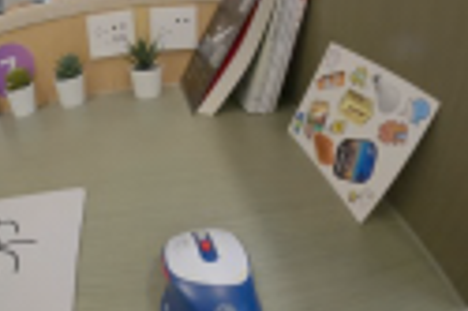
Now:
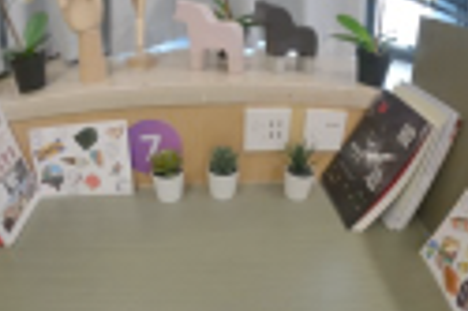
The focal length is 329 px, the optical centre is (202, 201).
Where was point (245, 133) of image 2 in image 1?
[89, 40]
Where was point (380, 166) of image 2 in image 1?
[222, 42]
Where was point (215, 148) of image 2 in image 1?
[60, 58]
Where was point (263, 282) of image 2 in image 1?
[75, 162]
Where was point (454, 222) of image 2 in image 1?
[320, 83]
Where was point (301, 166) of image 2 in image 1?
[145, 62]
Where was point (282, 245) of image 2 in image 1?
[111, 132]
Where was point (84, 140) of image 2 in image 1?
out of view
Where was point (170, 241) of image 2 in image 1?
[7, 143]
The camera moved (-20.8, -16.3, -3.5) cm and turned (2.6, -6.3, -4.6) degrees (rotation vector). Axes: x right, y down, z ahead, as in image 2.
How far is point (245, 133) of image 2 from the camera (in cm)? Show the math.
In image 1: (89, 40)
Lens distortion: too large to triangulate
Depth by eye ≈ 61.3 cm
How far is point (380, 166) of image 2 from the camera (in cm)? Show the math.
In image 1: (222, 42)
Lens distortion: too large to triangulate
Depth by eye ≈ 51.9 cm
